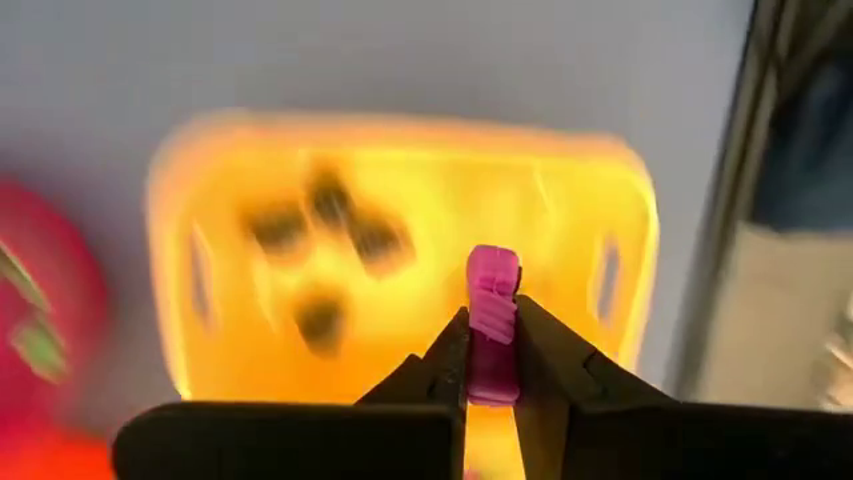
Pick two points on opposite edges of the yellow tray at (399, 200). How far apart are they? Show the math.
Physical size ≈ 19.6 cm
Edge pixels: (152, 253), (651, 267)
Apparent size = √((651 - 152)² + (267 - 253)²) = 499 px
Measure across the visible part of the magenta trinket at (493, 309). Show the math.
Physical size ≈ 3.6 cm
Edge pixels: (493, 246), (493, 406)
Apparent size = 406 - 246 = 160 px
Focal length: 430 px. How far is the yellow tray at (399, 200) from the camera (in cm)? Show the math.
Depth = focal length × physical size / apparent size = 430 × 19.6 / 499 = 16.9 cm
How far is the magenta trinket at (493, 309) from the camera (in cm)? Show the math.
Depth = focal length × physical size / apparent size = 430 × 3.6 / 160 = 9.7 cm
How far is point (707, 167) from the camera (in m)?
0.21
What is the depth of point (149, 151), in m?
0.17
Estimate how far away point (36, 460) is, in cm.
17.5
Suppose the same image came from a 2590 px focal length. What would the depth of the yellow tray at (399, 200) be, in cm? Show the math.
Depth = focal length × physical size / apparent size = 2590 × 19.6 / 499 = 101.7 cm
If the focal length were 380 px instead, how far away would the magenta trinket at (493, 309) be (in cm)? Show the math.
Depth = focal length × physical size / apparent size = 380 × 3.6 / 160 = 8.6 cm
